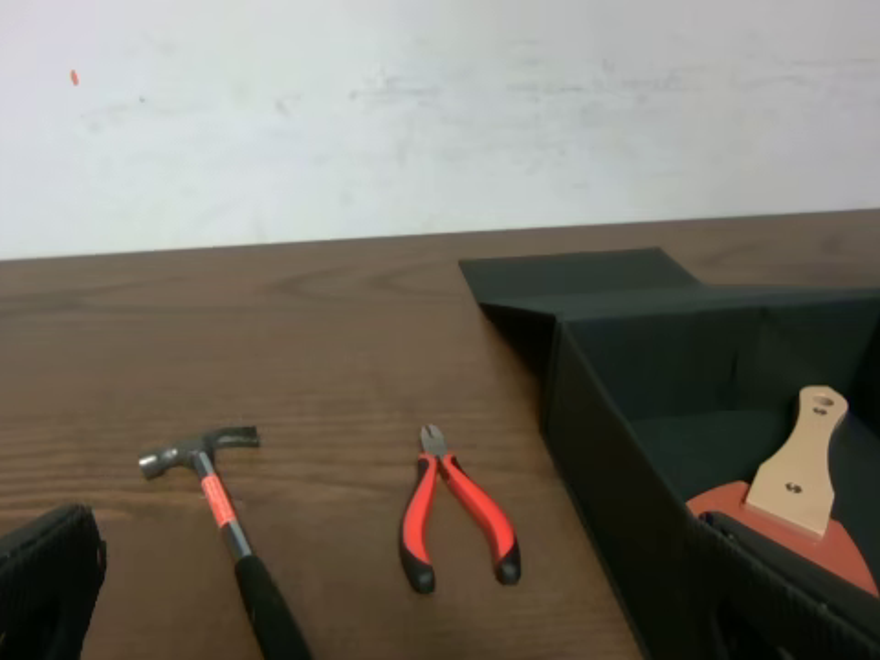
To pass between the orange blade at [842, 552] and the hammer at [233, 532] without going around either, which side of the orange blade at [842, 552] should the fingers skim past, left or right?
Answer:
left
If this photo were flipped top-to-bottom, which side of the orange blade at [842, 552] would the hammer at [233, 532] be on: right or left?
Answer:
left
